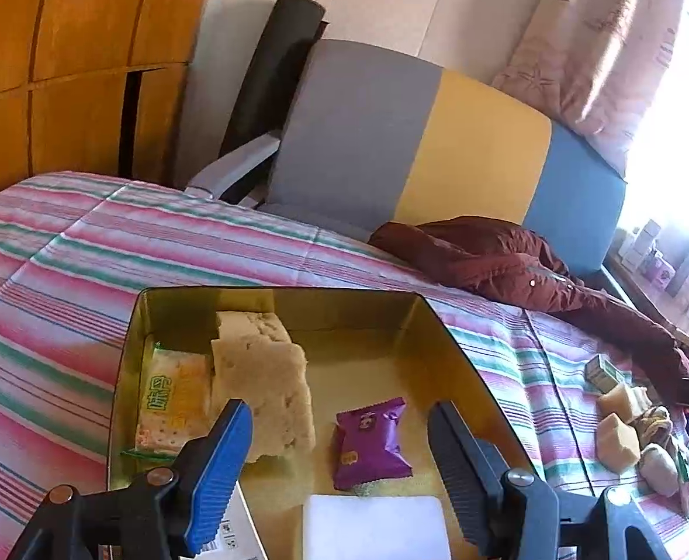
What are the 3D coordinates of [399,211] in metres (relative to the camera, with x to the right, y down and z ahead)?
(0.157, -0.198, 1.017)

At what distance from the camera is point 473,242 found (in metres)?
0.594

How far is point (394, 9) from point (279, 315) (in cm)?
119.0

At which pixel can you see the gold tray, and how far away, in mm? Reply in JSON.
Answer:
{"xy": [425, 354], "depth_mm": 354}

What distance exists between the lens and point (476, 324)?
45.5 centimetres

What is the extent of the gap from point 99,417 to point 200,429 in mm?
89

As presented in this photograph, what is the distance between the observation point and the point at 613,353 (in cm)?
52.6

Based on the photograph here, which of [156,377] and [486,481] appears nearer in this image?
[486,481]

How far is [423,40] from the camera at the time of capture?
40.36 inches

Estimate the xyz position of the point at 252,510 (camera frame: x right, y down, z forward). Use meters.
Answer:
(-0.061, 0.150, 0.197)

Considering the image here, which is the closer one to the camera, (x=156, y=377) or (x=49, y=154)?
(x=156, y=377)

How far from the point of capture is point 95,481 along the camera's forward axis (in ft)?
0.562

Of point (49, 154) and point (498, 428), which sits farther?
point (49, 154)

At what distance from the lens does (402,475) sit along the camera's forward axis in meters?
0.216

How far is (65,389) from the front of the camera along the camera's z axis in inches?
8.52

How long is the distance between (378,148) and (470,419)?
33.06 inches

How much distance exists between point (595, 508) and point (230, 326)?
0.899 feet

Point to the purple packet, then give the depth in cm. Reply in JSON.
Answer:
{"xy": [371, 442], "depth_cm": 23.1}

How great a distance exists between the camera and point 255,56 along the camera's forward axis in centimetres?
97.2
